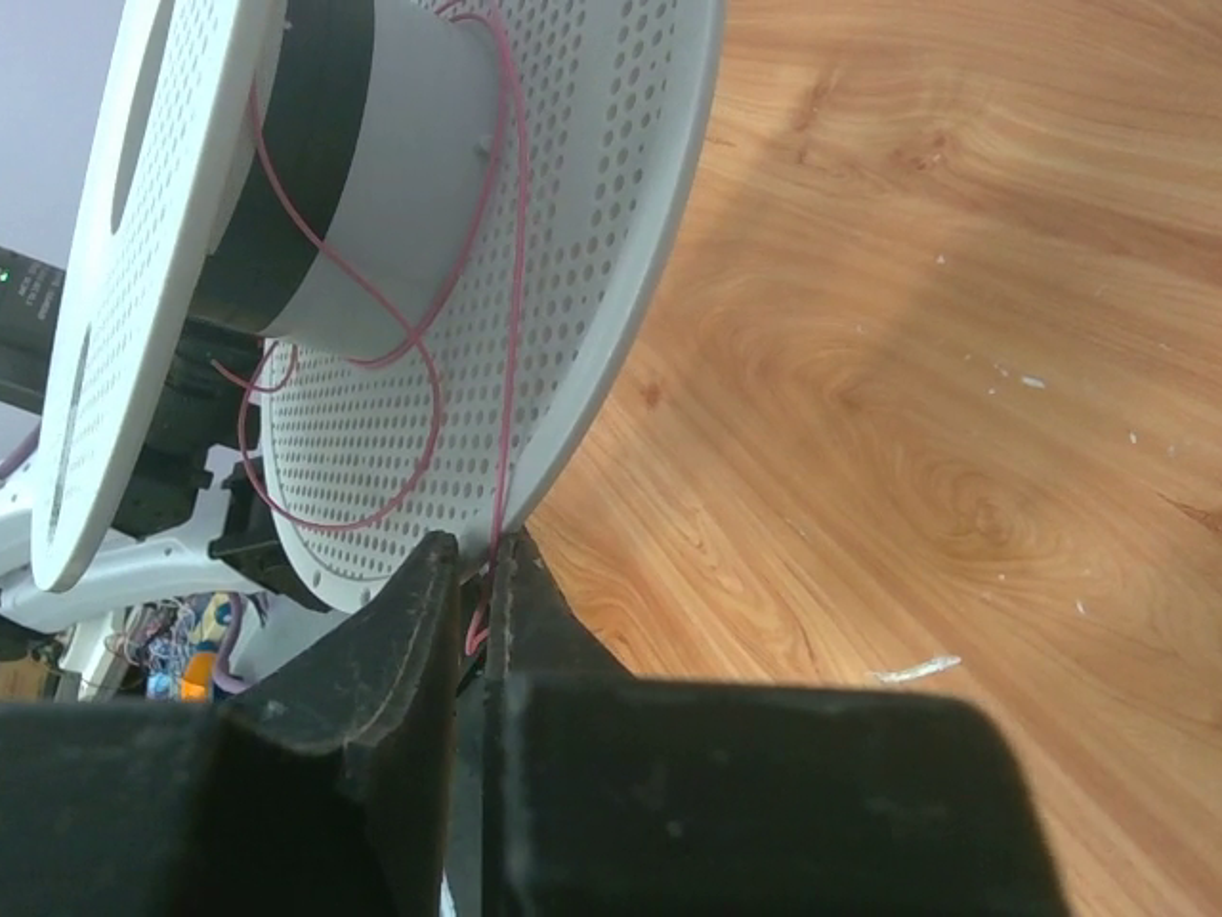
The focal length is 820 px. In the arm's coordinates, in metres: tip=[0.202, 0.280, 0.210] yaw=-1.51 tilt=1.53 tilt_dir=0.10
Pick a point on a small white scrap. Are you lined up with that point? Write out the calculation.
Small white scrap: at (940, 663)
Spot straight below the gripper: (1015, 747)
Gap right in the picture ≈ -0.014 m
Gap up in the picture ≈ 0.031 m
Picture right, in the arm's axes = (cos(yaw), sin(yaw)) = (cos(-1.51), sin(-1.51)) = (0.061, -0.998)
Picture up, in the arm's axes = (-sin(yaw), cos(yaw)) = (0.998, 0.061)
Move = gap right × picture right + gap up × picture up = -0.014 × (0.061, -0.998) + 0.031 × (0.998, 0.061) = (0.030, 0.016) m
Goal = tip + move = (0.202, 0.280) + (0.030, 0.016) = (0.232, 0.296) m
Distance to move = √(0.030² + 0.016²) = 0.034 m
Lined up (within 0.02 m)? 0.034 ≥ 0.02, so no
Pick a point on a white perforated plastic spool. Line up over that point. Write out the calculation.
White perforated plastic spool: at (619, 56)
Spot straight below the gripper: (1015, 747)
Gap right in the picture ≈ 0.065 m, after correcting for the viewing angle (in raw pixels, the point is left of the landing spot)
Gap up in the picture ≈ 0.059 m
Picture right, in the arm's axes = (cos(yaw), sin(yaw)) = (cos(-1.51), sin(-1.51)) = (0.061, -0.998)
Picture up, in the arm's axes = (-sin(yaw), cos(yaw)) = (0.998, 0.061)
Move = gap right × picture right + gap up × picture up = 0.065 × (0.061, -0.998) + 0.059 × (0.998, 0.061) = (0.063, -0.061) m
Goal = tip + move = (0.202, 0.280) + (0.063, -0.061) = (0.265, 0.219) m
Distance to move = √(0.063² + (-0.061)²) = 0.088 m
Lined up to begin with (within 0.02 m)? 0.088 ≥ 0.02, so no
